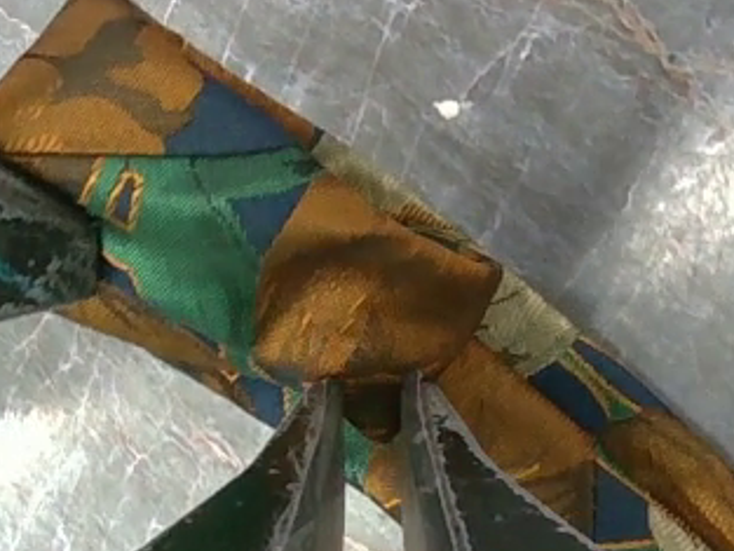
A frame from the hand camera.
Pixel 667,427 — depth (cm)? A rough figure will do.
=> about 15 cm
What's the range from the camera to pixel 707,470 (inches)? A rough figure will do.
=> about 6 in
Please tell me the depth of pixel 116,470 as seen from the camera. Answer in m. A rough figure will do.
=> about 0.21 m
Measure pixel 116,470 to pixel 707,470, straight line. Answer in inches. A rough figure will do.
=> about 5 in
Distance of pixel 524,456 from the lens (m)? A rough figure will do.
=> about 0.14 m
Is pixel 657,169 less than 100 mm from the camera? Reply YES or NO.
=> NO
